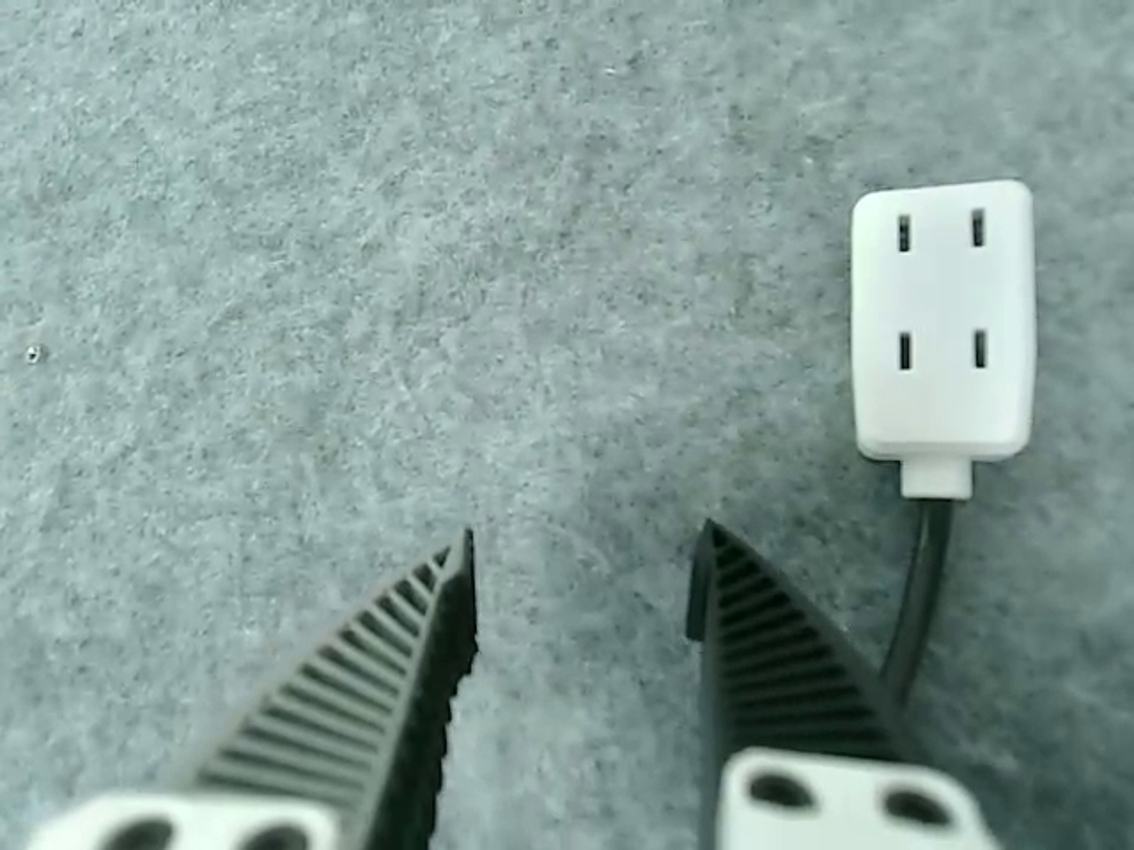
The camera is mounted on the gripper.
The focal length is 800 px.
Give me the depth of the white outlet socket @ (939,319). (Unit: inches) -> 5.6 in.
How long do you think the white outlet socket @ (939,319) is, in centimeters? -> 5.6 cm.
